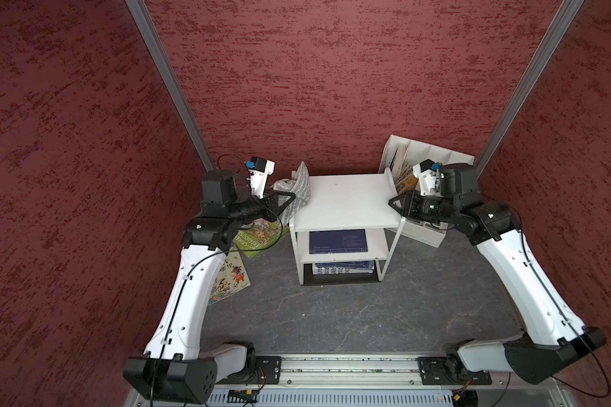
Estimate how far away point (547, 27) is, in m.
0.767
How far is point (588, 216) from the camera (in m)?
0.677
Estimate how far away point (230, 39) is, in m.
0.790
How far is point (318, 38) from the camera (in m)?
0.781
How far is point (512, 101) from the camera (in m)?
0.916
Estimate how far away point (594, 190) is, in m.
0.664
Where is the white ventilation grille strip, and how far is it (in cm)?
(218, 398), 71.5 cm
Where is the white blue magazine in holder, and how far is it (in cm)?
(395, 148), 103.8 cm
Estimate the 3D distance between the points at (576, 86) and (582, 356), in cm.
71.0
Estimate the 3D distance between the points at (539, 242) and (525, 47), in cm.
61.8
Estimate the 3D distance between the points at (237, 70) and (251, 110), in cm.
14.0
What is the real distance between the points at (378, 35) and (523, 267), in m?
0.735
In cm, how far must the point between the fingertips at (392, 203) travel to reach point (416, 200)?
10.5
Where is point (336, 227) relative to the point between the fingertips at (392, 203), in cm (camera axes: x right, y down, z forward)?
-15.3, 6.2, -4.0
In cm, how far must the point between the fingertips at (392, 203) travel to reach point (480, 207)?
24.9
